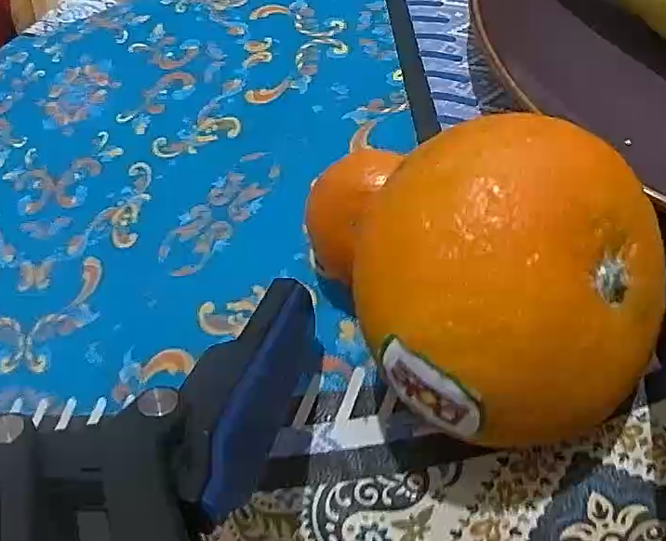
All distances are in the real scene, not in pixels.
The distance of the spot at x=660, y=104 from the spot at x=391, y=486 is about 13 cm.
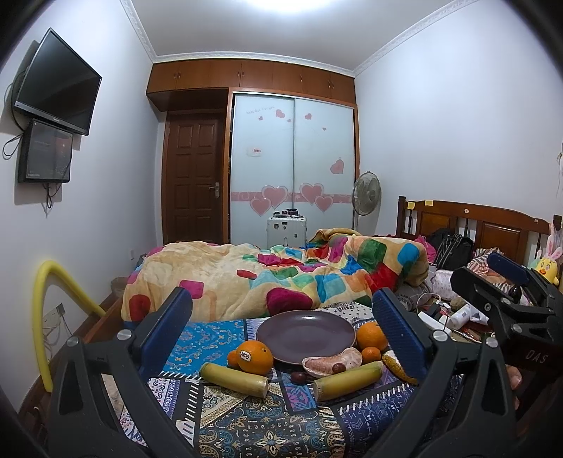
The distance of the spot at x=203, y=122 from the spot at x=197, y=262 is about 242 cm.
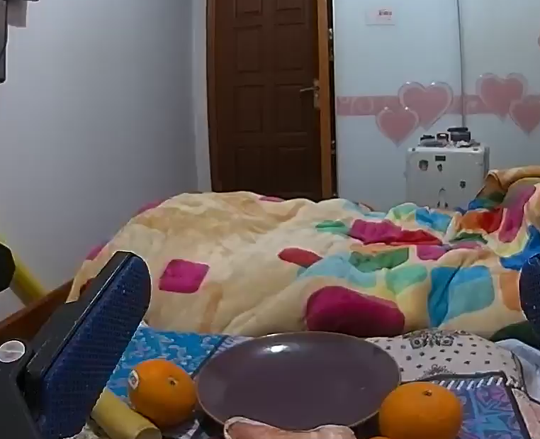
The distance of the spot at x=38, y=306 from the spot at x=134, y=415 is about 59 cm.
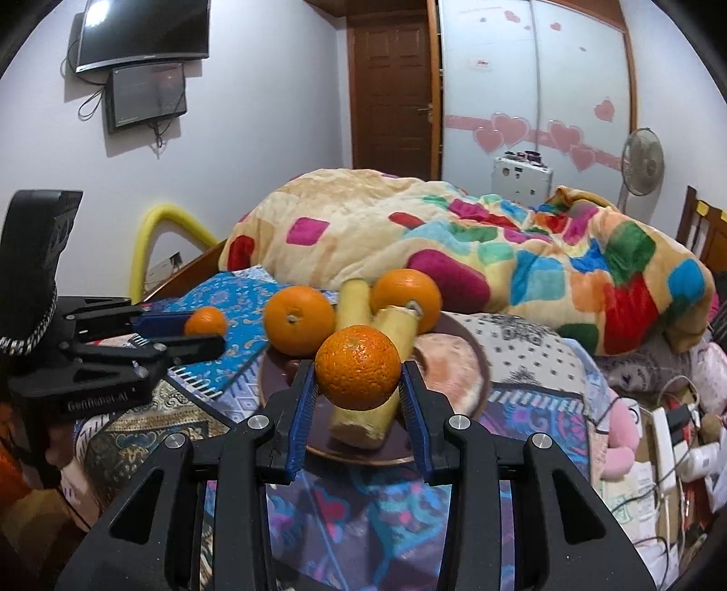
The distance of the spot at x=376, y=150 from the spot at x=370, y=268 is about 240 cm.
